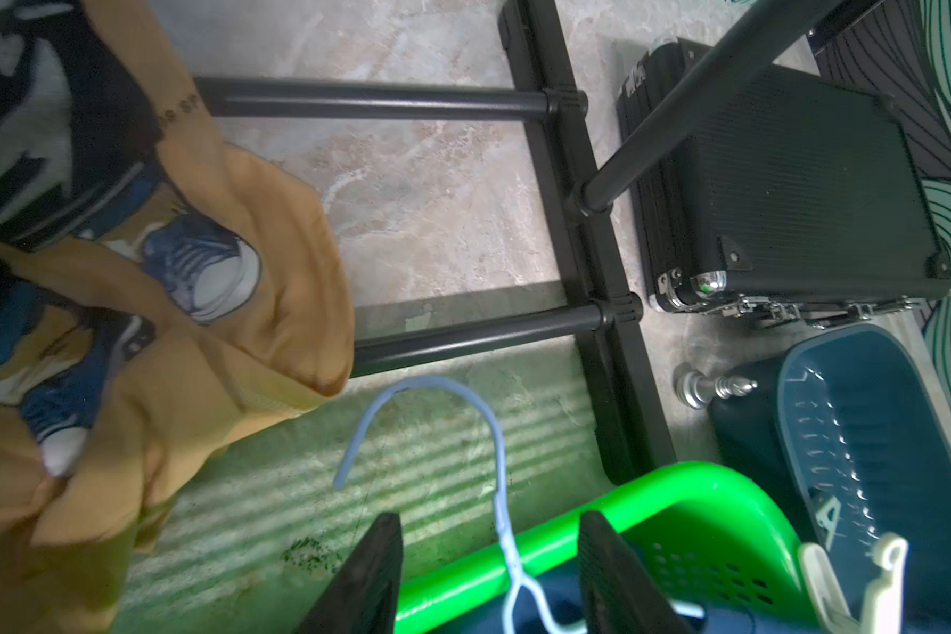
For the fingers to line up with the black case seen at (784, 219), the hand should shift 23.0 centimeters right.
The image puts the white clothespin seen at (884, 592) at a depth of 14.2 centimeters.
In the wrist camera image, pointing straight at the white clothespin seen at (884, 592) requires the gripper to move down.
The forward offset of the black case seen at (784, 219) from the gripper's fingertips along the gripper's axis is 21.9 centimeters.
The lateral move that lines the hand up with the white clothespin seen at (884, 592) is 15.8 centimeters right.
